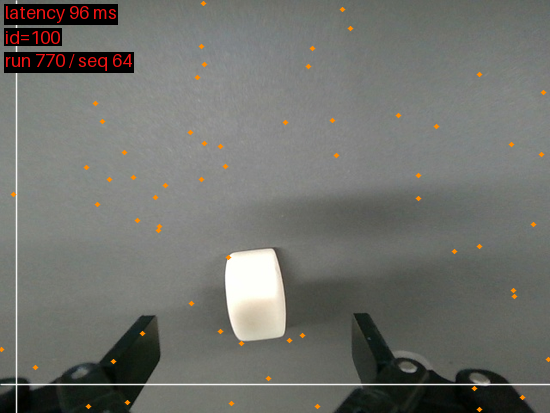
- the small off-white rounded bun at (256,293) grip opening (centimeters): 3.7
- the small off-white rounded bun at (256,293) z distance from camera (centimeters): 20.9
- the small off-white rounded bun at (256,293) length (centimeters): 5.9
